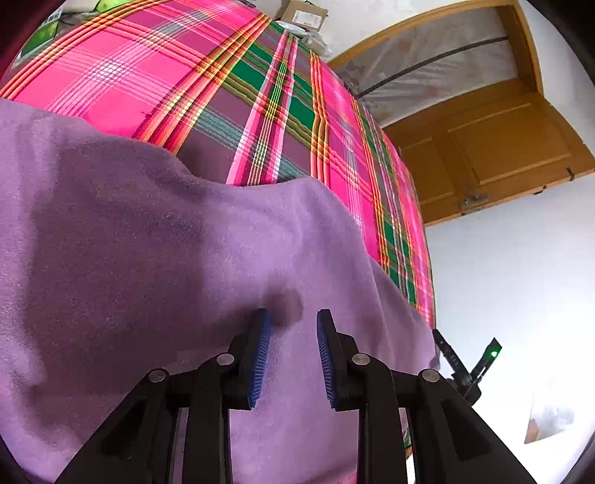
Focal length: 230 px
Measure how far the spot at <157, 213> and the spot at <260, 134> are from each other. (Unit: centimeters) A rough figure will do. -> roughly 12 cm
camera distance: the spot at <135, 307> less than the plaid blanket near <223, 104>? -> yes
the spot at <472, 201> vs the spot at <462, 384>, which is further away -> It's the spot at <472, 201>.
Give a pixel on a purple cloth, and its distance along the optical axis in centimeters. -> <156, 261>, 8 cm
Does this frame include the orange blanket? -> no
